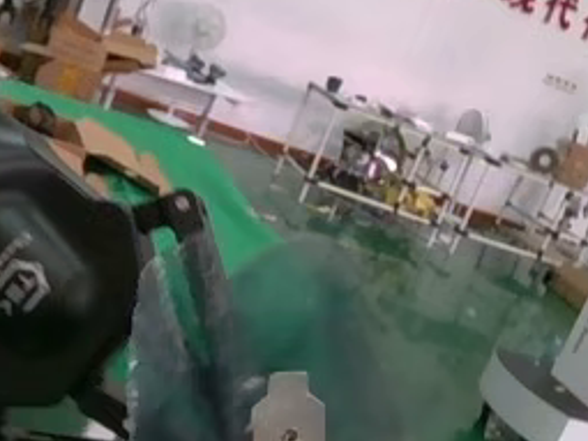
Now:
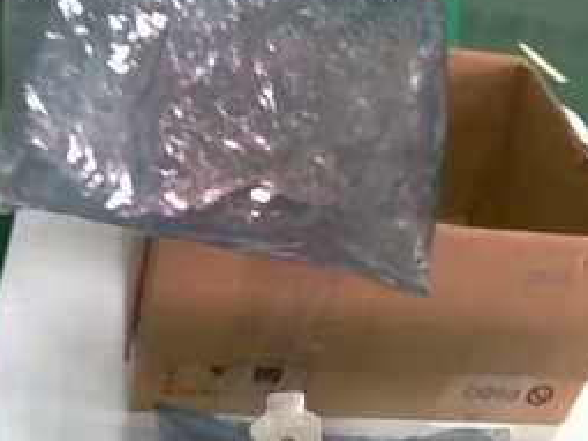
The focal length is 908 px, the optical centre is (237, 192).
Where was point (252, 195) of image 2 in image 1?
out of view
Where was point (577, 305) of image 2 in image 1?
out of view
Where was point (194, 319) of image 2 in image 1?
out of view
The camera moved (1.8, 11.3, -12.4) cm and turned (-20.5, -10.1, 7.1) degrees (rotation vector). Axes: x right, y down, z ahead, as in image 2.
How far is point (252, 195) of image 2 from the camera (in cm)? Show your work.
Same point in image 1: out of view, so can't triangulate
Depth ≈ 35.2 cm
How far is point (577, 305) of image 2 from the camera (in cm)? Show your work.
Same point in image 1: out of view, so can't triangulate
Depth ≈ 56.2 cm
